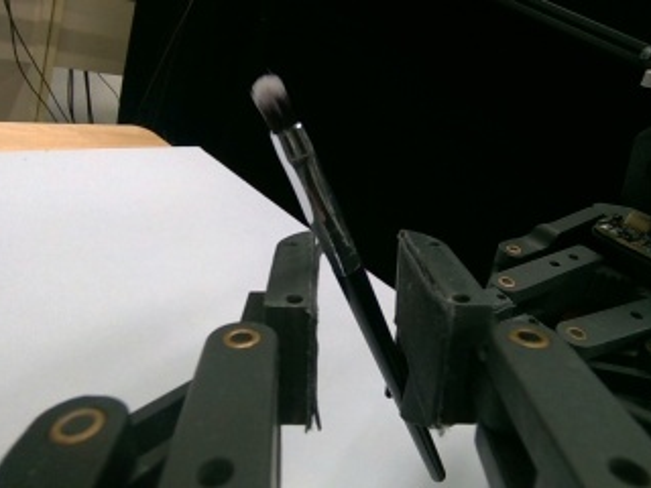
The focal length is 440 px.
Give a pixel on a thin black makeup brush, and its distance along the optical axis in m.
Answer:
(328, 222), 0.090 m

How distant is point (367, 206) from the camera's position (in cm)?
119.6

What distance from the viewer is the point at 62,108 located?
5.172 ft

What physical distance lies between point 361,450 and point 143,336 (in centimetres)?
15.6

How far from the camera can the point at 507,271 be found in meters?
0.165

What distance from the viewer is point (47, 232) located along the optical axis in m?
0.319

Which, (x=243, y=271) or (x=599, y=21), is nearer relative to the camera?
(x=243, y=271)

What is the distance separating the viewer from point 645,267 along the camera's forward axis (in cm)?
14.9

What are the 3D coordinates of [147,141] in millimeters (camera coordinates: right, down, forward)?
(-235, -135, 573)

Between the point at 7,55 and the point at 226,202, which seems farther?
the point at 7,55

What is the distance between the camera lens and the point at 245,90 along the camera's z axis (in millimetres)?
1368

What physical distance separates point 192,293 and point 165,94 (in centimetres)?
122.6

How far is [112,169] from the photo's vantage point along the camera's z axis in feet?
1.423

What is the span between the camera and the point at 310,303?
7.8cm

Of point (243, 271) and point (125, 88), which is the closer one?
point (243, 271)

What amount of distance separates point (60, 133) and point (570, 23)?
939 millimetres

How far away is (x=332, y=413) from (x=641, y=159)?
0.225 metres

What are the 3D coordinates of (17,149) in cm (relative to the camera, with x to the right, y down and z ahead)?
(-30.4, -9.3, 42.3)
